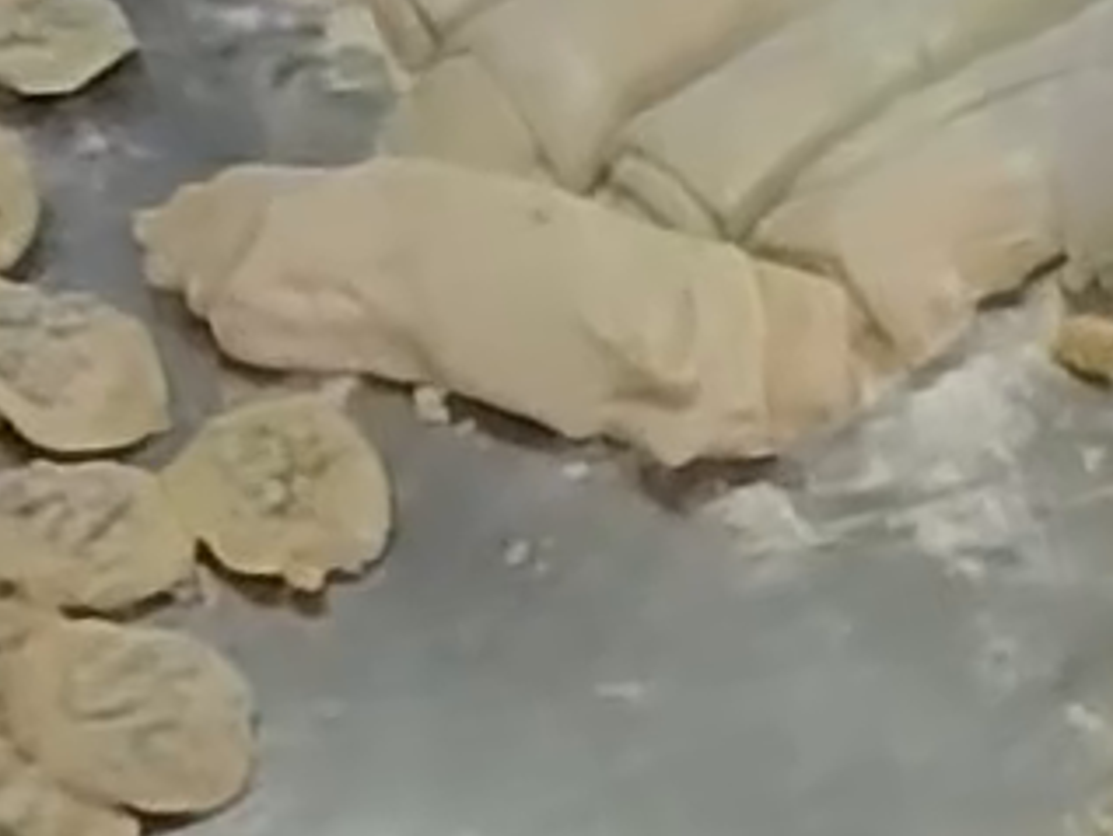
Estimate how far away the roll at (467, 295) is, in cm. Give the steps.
Endpoints: (149, 214), (877, 391)
Real size ≈ 22.2 cm
Size in pixels = √((877 − 149)² + (391 − 214)²) = 749 px
Focal length ≈ 2320 px
Depth = focal length × real size ÷ size in pixels = 2320 × 22.2 ÷ 749 = 68.8 cm
